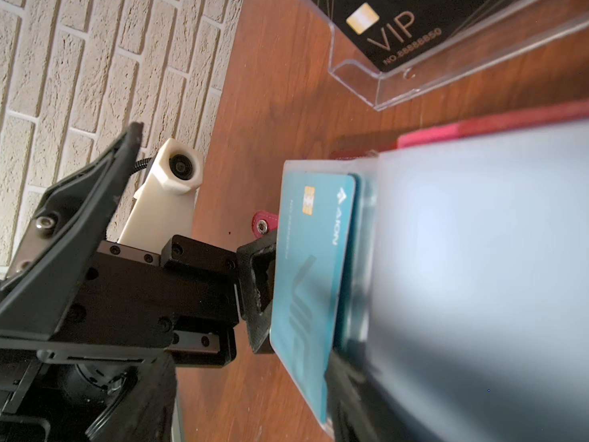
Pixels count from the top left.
* **true distance the top teal card at pixel <314, 270> to pixel <261, 401> (cm):** 11.3
* **the top teal card at pixel <314, 270> distance from lens (cm):** 10.8
* **pixel <386, 61> depth value (cm):** 12.6
* **pixel <261, 401> depth (from camera) (cm):** 17.2
